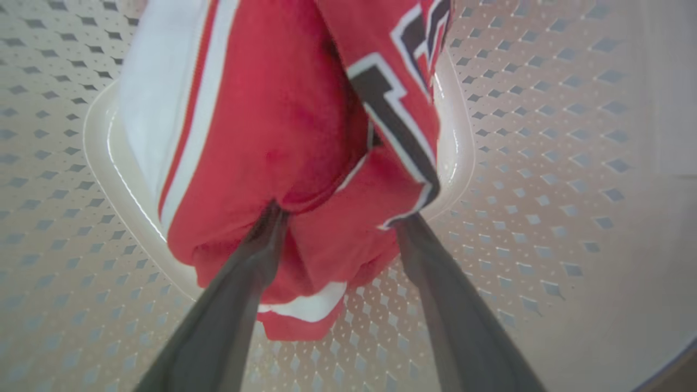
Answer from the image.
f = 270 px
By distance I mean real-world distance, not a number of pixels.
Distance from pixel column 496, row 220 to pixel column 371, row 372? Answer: Roughly 4.9 inches in a straight line.
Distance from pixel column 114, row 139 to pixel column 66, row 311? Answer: Roughly 4.1 inches in a straight line.
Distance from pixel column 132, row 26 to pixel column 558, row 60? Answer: Roughly 8.4 inches in a straight line.
